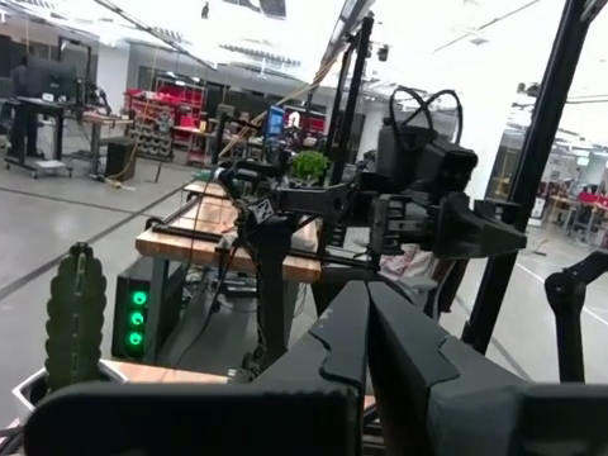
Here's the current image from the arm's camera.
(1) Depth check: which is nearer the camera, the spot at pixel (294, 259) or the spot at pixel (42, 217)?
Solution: It looks like the spot at pixel (294, 259) is nearer.
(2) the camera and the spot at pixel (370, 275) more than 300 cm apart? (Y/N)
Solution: N
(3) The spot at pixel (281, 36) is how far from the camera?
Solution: 529 cm or so.
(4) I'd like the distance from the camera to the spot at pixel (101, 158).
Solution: Close to 623 cm.
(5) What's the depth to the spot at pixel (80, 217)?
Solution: It's 464 cm away.
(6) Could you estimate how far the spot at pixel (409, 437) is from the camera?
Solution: 7 cm.
